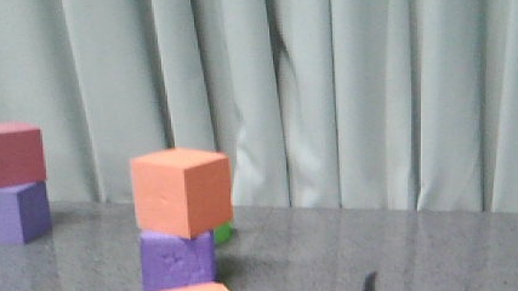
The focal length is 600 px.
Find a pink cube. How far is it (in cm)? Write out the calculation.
Position in the image: (4, 153)
Endpoints: (0, 124), (8, 185)
Span in the image = sqrt((8 - 0)**2 + (185 - 124)**2) = 62 px
Actual span ~ 6.7 cm
Distance = focal length * actual span / span in the image = 600 * 6.7 / 62 = 64.8 cm
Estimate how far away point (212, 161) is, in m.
0.523
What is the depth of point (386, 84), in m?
0.771
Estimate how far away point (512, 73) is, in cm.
74.4
